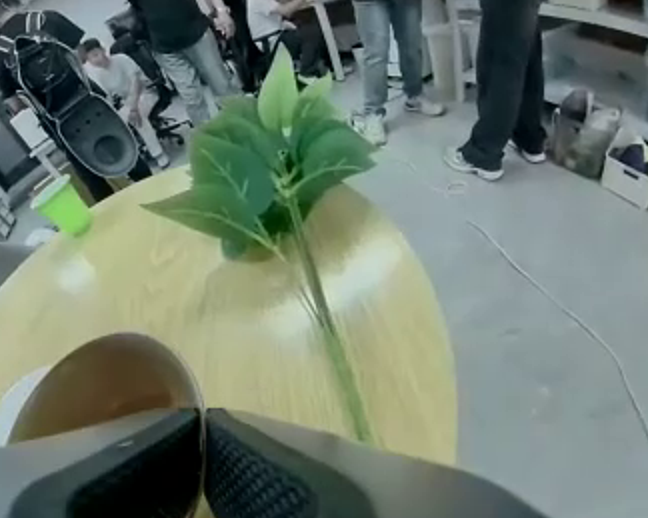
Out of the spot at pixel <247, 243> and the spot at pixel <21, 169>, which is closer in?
the spot at pixel <247, 243>
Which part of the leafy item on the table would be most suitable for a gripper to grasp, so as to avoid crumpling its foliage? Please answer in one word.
Stem
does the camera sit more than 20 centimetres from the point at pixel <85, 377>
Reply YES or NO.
NO
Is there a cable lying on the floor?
Yes, a pale cable is.
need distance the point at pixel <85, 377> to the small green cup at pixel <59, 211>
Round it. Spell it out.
thirty-five centimetres
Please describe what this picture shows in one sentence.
A gripper is positioned over a round, light wooden table bearing a leafy green stem, a bright green cup and a rounded brownish container, with several people in the room behind it.
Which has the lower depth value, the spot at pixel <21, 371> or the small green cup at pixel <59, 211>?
the spot at pixel <21, 371>
